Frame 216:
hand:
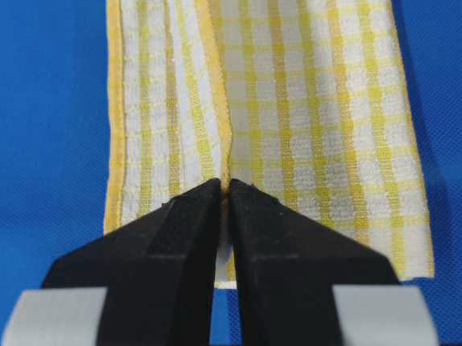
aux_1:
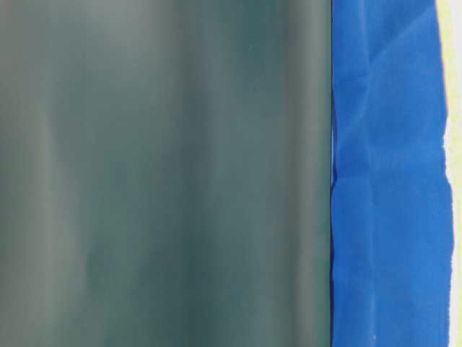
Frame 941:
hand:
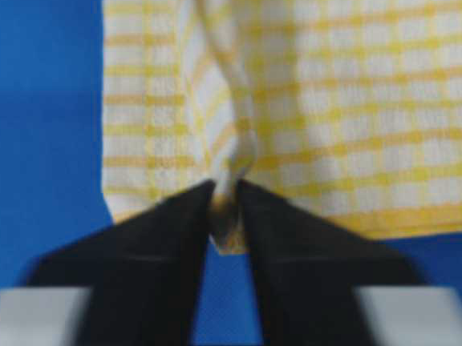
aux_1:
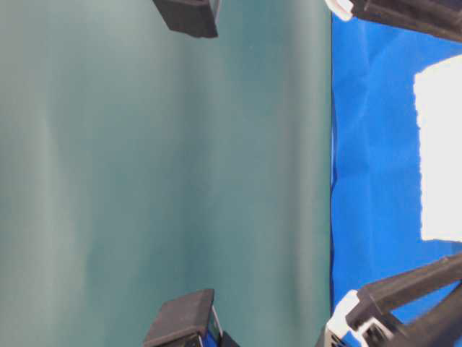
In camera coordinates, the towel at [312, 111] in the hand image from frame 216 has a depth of 20.8 centimeters.
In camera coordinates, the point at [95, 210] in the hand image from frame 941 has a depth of 19.7 centimeters.
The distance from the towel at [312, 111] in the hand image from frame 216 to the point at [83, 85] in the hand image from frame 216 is 10.2 centimeters.
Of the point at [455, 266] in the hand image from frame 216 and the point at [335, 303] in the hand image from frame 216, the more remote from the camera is the point at [455, 266] in the hand image from frame 216.
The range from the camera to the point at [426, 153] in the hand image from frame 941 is 18.6 centimeters.
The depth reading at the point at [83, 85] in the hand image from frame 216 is 23.2 centimeters.
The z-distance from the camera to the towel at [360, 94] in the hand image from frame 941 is 19.2 centimeters.
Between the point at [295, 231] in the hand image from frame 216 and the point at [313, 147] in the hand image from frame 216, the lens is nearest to the point at [295, 231] in the hand image from frame 216.
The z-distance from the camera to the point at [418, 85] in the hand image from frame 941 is 19.1 centimeters.
